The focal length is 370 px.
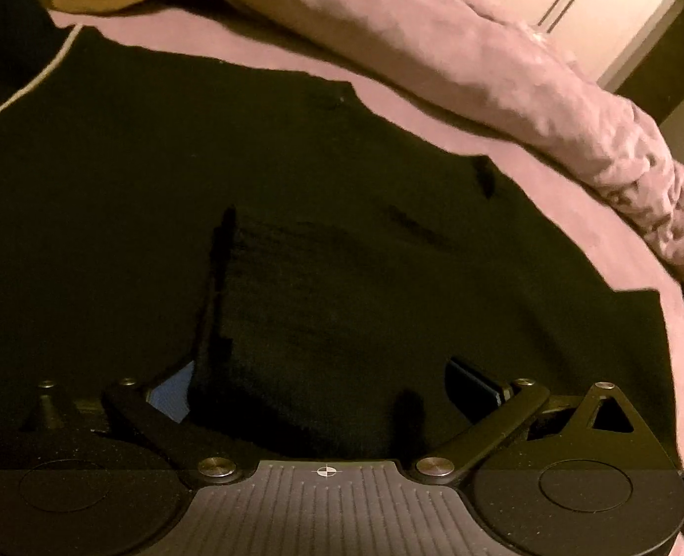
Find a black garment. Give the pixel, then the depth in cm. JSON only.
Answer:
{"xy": [136, 220], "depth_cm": 14.6}

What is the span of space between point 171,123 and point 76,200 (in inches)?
3.10

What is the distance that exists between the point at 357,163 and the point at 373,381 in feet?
0.495

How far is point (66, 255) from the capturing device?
12.1 cm

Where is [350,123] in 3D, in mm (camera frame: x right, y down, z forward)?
(7, -117, 265)

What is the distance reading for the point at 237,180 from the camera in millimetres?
187

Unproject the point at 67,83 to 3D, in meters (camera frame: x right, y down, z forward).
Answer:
(-0.175, -0.125, 0.165)

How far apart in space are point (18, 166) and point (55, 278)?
0.244 ft

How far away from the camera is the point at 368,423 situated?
14.0cm

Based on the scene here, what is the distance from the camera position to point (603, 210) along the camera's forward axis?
459mm

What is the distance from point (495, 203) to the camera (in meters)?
0.296

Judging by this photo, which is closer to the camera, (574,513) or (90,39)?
(574,513)

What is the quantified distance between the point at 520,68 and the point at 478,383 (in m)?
0.404

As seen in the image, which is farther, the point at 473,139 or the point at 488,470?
the point at 473,139

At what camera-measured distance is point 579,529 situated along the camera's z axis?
3.9 centimetres

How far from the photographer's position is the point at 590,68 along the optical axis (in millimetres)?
1456

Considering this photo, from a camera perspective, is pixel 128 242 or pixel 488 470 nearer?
pixel 488 470

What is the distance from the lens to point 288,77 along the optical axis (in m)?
0.260
